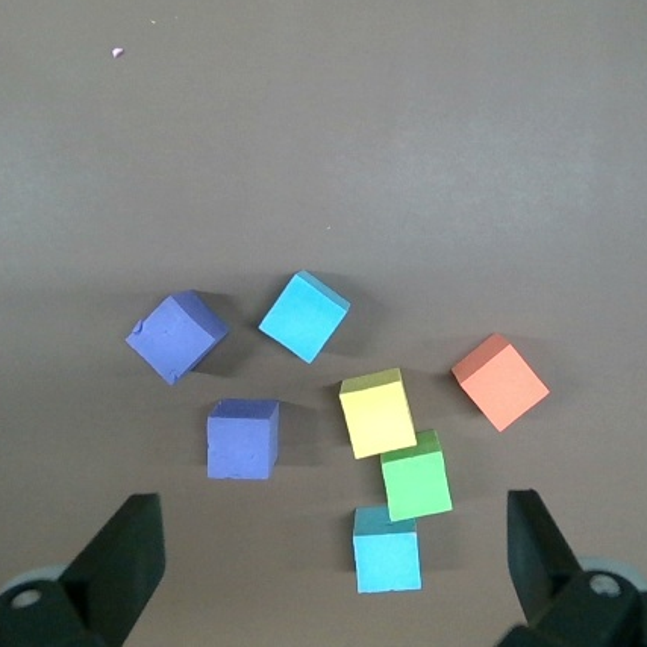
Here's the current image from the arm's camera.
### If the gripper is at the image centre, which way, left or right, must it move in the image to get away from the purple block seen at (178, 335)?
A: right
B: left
A: right

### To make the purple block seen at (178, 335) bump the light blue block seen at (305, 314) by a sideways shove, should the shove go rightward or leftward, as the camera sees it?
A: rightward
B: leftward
A: rightward

